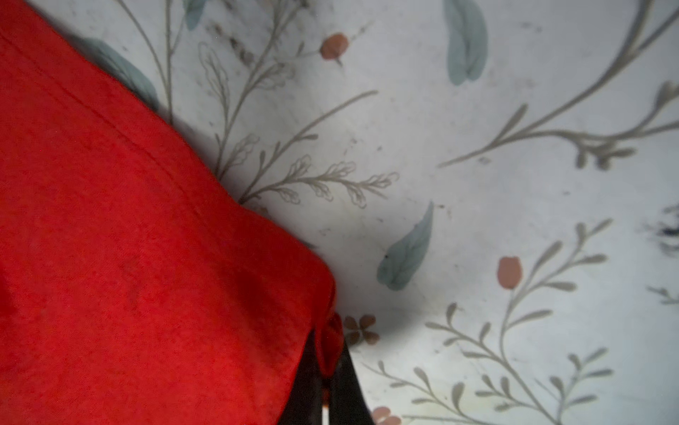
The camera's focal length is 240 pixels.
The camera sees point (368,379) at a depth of 99 mm.
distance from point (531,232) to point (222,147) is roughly 101 mm
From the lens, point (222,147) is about 80 mm away.
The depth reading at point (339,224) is 81 mm.
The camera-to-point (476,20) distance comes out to 60 mm.
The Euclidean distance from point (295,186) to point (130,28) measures 68 mm.
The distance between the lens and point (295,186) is 80 mm.
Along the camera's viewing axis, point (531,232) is 72 mm out.
